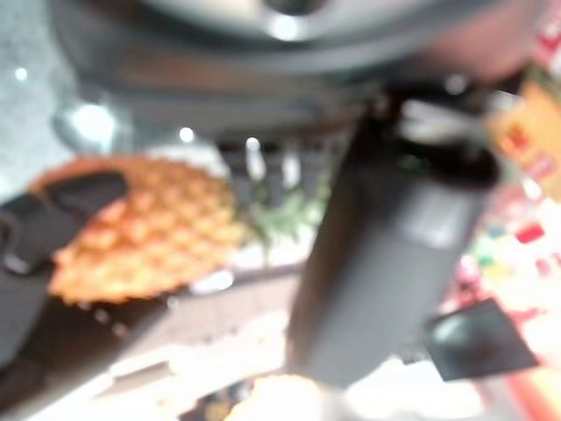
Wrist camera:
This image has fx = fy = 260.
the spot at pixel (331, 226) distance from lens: 7.0 cm
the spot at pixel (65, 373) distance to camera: 15.9 cm
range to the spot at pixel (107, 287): 16.7 cm
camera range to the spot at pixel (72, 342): 16.6 cm
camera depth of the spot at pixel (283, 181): 17.4 cm
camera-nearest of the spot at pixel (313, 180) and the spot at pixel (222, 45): the spot at pixel (222, 45)
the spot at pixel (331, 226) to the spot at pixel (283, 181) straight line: 10.8 cm
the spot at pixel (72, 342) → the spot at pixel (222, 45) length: 20.5 cm
